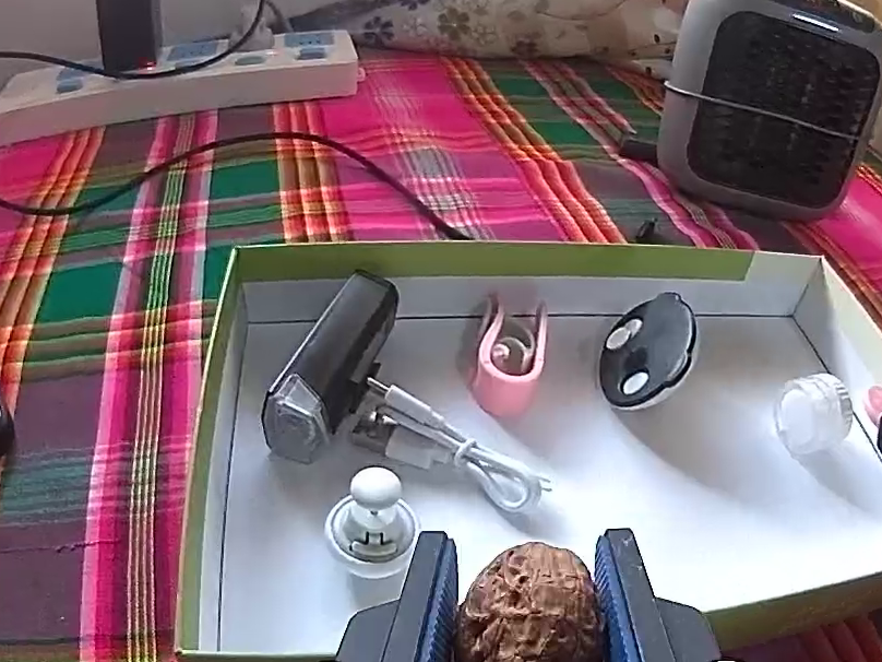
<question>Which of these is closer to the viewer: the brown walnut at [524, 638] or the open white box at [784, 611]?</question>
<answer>the brown walnut</answer>
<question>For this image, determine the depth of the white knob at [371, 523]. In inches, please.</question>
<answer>around 6.6in</answer>
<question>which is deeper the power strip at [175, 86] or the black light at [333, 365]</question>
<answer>the power strip</answer>
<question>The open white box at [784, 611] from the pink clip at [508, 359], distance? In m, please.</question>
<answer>around 0.123m</answer>
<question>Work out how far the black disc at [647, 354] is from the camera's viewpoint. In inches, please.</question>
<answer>around 8.9in</answer>
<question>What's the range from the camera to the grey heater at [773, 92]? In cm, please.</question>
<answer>around 30.9cm</answer>
